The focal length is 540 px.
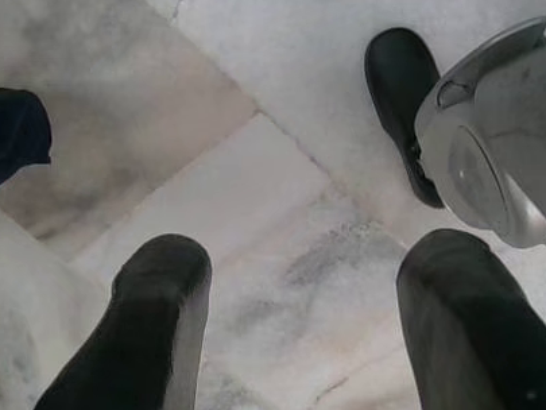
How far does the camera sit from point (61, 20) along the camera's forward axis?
0.577 metres

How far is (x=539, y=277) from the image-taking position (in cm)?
61.8

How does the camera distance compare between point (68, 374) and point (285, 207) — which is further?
point (285, 207)

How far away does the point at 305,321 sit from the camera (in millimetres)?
650

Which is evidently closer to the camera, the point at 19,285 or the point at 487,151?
the point at 487,151

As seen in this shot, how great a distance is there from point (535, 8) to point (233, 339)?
48.9cm

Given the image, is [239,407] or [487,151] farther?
[239,407]

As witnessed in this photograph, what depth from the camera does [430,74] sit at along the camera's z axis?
55.4 centimetres

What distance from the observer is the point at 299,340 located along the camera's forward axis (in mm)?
657

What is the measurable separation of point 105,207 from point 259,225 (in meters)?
0.181

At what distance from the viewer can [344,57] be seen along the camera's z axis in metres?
0.570

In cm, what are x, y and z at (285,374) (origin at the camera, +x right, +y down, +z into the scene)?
(1.6, 21.6, 67.1)

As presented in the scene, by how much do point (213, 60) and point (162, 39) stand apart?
0.058m

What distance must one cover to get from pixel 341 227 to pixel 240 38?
23.3cm

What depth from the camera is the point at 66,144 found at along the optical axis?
0.610 meters

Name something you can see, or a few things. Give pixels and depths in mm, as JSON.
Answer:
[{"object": "marble floor", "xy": [277, 161], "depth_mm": 601}]

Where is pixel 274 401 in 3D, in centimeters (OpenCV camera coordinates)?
(0.2, 25.6, 68.2)

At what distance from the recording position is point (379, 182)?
0.601 m
